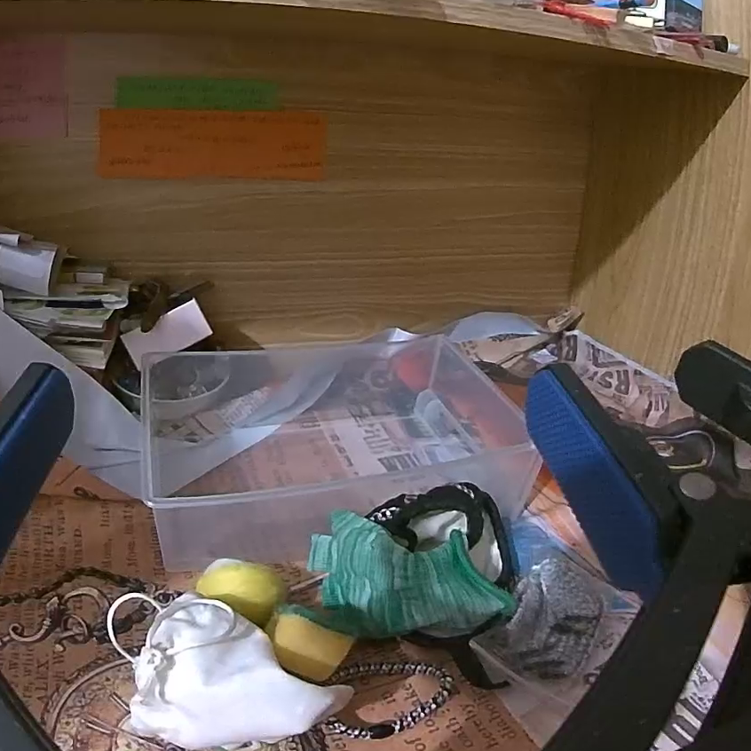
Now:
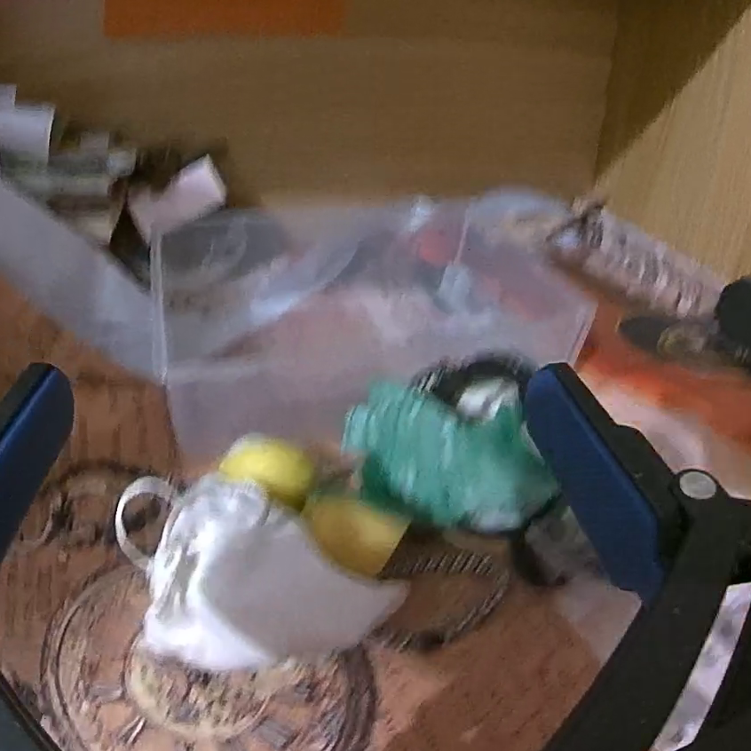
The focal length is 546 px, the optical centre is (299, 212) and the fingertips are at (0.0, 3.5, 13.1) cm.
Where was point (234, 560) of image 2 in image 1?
[207, 659]
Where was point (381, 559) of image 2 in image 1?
[331, 666]
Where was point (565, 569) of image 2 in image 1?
[508, 673]
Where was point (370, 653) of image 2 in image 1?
[327, 739]
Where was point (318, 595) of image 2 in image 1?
[278, 691]
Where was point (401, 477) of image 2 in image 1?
[357, 594]
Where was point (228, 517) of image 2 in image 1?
[203, 626]
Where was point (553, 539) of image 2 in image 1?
[497, 645]
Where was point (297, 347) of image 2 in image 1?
[275, 471]
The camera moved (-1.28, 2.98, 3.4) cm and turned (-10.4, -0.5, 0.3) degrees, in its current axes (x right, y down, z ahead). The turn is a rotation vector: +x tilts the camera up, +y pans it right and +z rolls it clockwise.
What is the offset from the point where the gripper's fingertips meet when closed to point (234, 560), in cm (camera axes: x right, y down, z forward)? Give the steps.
Match in image 1: (207, 659)
Lens distortion: too large to triangulate
Depth by eye ~ 14.8 cm
Right of the camera ~ -2.1 cm
Down from the camera ~ 11.1 cm
Offset = (right, down, depth) - fingertips = (-2.1, 11.1, 14.8) - (0.0, 3.5, 13.1) = (-2.1, 7.6, 1.7) cm
Would closing now pinch that exact spot? no
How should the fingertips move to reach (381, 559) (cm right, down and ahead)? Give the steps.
Match in image 1: (331, 666)
Lens distortion: large, but it mostly cancels out here
With the camera's turn undone = (331, 666) rotated by (10.4, 0.5, -0.3) degrees = (334, 519)
Shift in x = 334 - 381 = -47 px
Pixels from centre = 334 - 299 = 35 px
Depth = (focal length * move right - pixels from centre * move ahead) / shift = (546 * (-1.28) - 35 * 3.4) / (-47) = (-698.88 - 119) / (-47) = -817.88 / (-47) = 17.4 cm
Right of the camera ~ 3.1 cm
Down from the camera ~ 13.1 cm
Offset = (right, down, depth) - fingertips = (3.1, 13.1, 17.4) - (0.0, 3.5, 13.1) = (3.1, 9.6, 4.3) cm
Would closing now pinch that exact spot? no
